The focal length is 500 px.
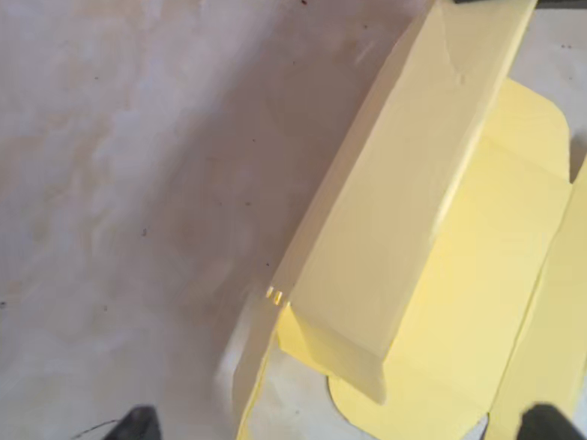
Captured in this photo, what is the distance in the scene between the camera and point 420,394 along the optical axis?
287mm

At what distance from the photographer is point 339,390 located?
28.6 cm

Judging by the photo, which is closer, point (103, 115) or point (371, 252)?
point (371, 252)

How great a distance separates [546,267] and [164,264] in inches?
8.82

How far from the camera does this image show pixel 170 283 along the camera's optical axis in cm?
29.3

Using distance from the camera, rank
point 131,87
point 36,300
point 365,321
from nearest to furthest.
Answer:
1. point 365,321
2. point 36,300
3. point 131,87

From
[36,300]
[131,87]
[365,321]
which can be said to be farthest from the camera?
[131,87]

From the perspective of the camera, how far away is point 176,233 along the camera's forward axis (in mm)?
298

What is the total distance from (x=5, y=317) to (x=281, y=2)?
0.231 m

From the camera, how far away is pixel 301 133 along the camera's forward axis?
0.310m

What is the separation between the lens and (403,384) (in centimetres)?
28.8

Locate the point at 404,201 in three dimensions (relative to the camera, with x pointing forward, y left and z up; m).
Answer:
(0.174, -0.039, 0.007)

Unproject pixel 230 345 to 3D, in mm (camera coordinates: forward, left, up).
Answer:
(289, 32, -61)

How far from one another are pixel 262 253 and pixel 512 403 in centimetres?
16.0

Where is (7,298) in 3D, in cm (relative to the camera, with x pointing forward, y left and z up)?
(28.9, 14.8, -3.6)

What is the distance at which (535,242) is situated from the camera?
303 millimetres

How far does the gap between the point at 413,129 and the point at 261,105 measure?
0.151m

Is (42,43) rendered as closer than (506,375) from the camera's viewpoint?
No

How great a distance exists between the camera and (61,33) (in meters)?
0.315

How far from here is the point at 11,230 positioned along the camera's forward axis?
295 millimetres

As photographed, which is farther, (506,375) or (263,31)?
(263,31)

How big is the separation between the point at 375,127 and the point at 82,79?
20.6 cm

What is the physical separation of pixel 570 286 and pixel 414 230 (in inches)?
7.27
